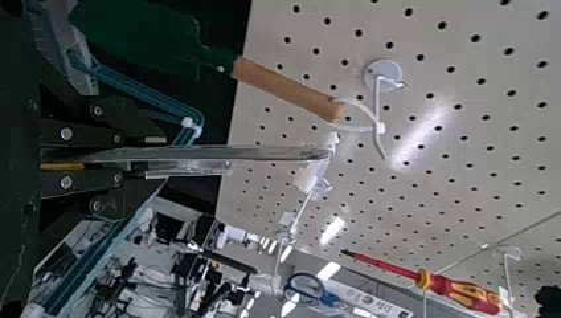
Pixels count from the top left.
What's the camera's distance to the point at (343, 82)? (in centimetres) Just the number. 28.4
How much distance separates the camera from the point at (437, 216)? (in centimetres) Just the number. 38.5
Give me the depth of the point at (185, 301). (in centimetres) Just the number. 248.1
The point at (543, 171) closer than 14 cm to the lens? no
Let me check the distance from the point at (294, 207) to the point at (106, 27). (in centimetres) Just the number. 33.7
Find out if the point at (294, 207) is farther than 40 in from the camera no
